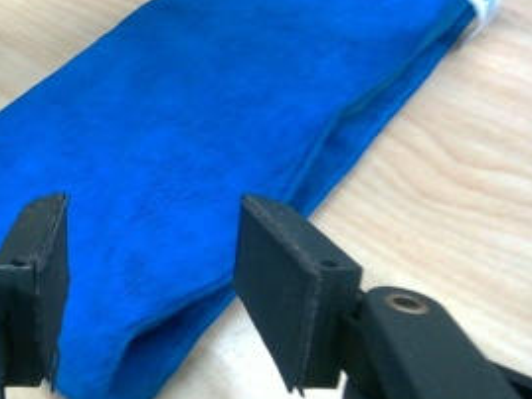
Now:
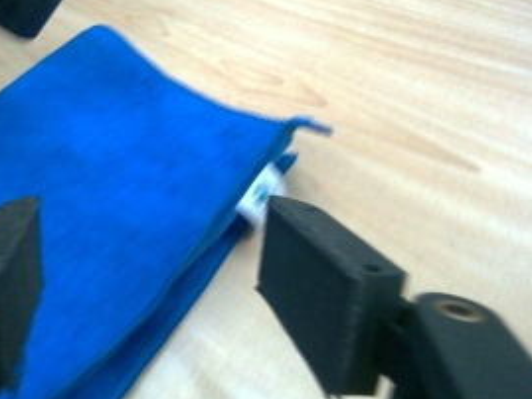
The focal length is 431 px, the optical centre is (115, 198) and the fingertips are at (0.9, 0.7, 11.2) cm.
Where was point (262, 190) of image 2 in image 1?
out of view
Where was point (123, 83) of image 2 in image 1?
out of view
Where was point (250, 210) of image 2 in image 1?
[478, 4]
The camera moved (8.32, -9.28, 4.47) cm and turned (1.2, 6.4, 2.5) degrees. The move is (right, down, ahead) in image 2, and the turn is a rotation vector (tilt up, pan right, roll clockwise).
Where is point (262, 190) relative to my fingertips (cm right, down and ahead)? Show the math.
Same point in image 1: out of view, so can't triangulate
Estimated depth ≈ 16.5 cm
Right of the camera = (x − centre x) × depth / focal length = (262 − 115) × 16.5 / 431 = 5.6 cm
Down from the camera = (y − centre y) × depth / focal length = (190 − 198) × 16.5 / 431 = -0.3 cm
From the fingertips = (right, down, depth) − fingertips = (5.6, -0.3, 16.5) − (0.9, 0.7, 11.2) = (4.7, -1.0, 5.3) cm
Between the fingers? no
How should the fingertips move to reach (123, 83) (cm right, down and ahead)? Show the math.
Same point in image 1: out of view, so can't triangulate
Estimated depth ≈ 23.0 cm
Right of the camera = (x − centre x) × depth / focal length = (123 − 115) × 23.0 / 431 = 0.4 cm
Down from the camera = (y − centre y) × depth / focal length = (83 − 198) × 23.0 / 431 = -6.1 cm
From the fingertips = (right, down, depth) − fingertips = (0.4, -6.1, 23.0) − (0.9, 0.7, 11.2) = (-0.5, -6.8, 11.8) cm
Between the fingers? no
